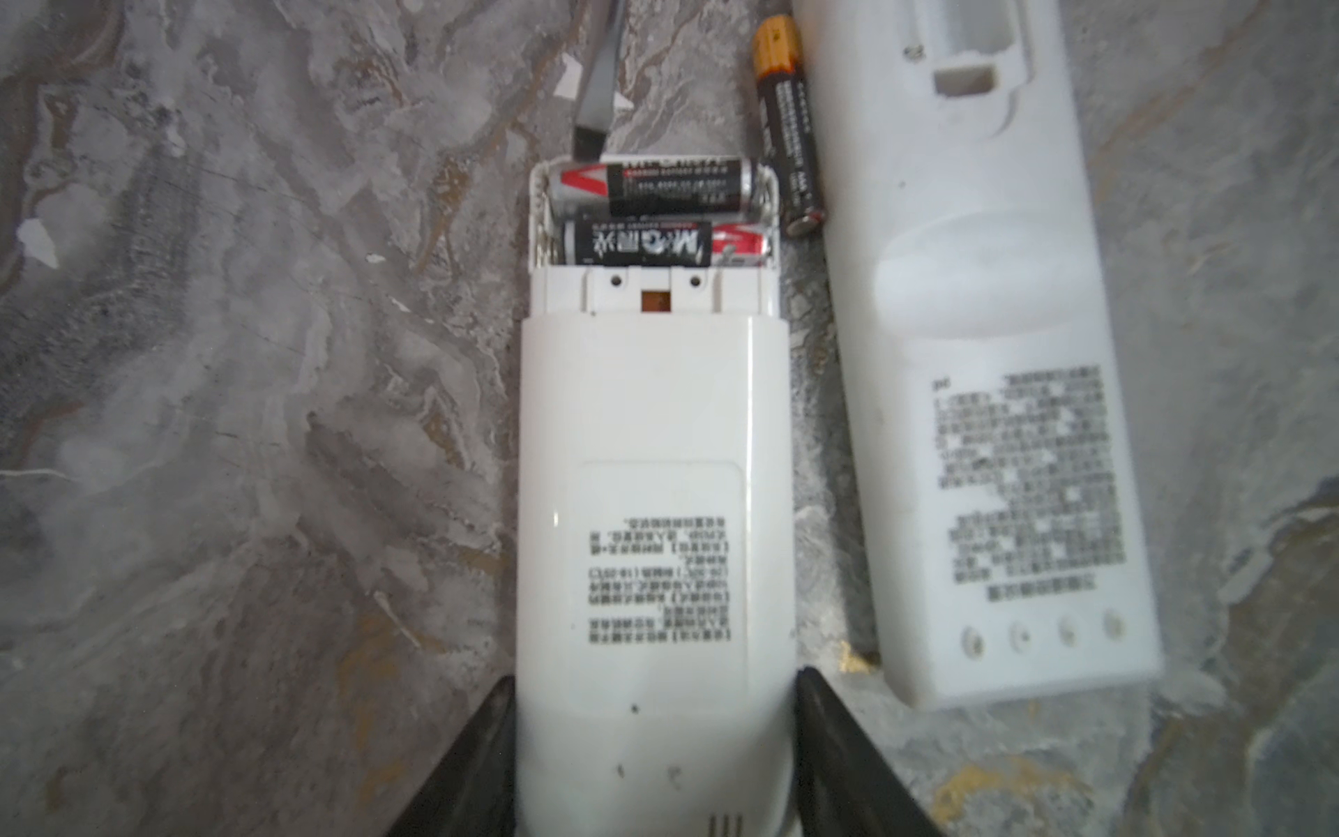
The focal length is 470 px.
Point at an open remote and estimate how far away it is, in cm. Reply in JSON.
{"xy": [653, 448], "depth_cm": 8.7}
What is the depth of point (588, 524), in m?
0.09
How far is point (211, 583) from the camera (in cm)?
10.4
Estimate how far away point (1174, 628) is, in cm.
10.2
